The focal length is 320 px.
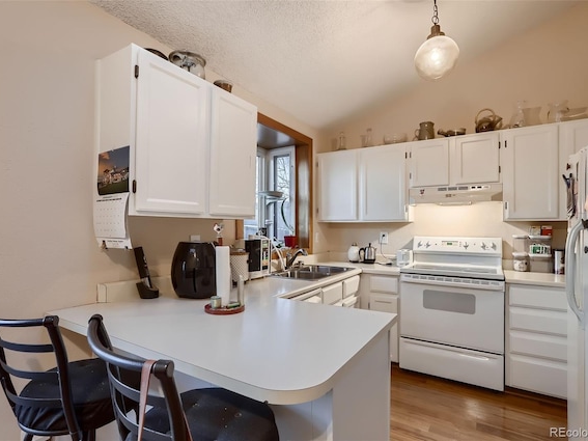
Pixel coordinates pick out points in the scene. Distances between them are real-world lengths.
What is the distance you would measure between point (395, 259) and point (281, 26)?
96.9 inches

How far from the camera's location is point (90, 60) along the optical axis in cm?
156

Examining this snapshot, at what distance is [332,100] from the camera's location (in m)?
3.16

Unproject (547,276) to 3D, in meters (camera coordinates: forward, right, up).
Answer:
(2.56, 2.00, -0.44)

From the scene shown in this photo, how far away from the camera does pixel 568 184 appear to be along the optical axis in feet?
6.20

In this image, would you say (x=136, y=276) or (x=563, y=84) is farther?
(x=563, y=84)

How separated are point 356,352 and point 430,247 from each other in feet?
8.25

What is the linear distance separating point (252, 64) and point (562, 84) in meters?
2.70

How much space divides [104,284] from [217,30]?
5.30 ft

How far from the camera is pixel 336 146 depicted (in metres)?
3.80

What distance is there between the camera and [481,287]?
250cm

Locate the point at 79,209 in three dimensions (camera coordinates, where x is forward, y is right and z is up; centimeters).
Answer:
(152, -105, 6)

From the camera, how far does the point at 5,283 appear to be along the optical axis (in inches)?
49.9

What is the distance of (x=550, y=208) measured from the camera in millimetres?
2574

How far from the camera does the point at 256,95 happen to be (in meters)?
2.66

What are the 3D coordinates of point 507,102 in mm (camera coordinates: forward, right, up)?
(3024, 2000, 1109)

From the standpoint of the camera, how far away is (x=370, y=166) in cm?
332

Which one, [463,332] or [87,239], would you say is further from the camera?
[463,332]

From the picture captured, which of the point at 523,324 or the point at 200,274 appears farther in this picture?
the point at 523,324

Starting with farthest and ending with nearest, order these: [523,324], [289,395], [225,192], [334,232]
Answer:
[334,232] → [523,324] → [225,192] → [289,395]

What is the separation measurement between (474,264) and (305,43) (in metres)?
2.42

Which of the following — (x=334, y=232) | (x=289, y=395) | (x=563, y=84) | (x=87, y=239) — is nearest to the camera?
(x=289, y=395)

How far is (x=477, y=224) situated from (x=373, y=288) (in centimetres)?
119
